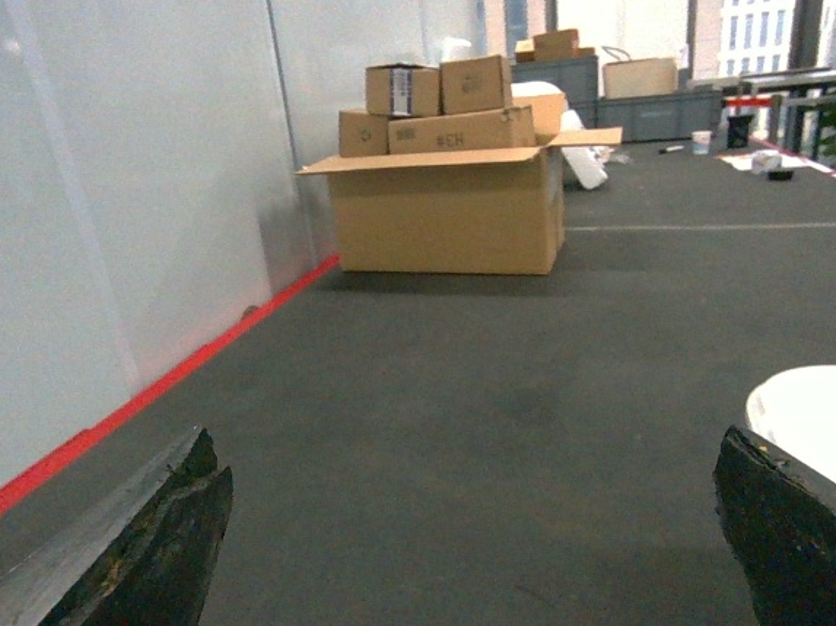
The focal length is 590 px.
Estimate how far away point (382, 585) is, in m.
0.484
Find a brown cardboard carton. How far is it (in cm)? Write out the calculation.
Position in the image: (474, 85)
Endpoints: (442, 89), (510, 80)
Size in the image = √((510 - 442)² + (89 - 80)²) = 69 px
Real size ≈ 13.5 cm
Depth = focal length · real size / size in the image = 590 · 13.5 / 69 = 115.4 cm
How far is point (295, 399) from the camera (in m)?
0.811
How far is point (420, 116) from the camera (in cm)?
122.2
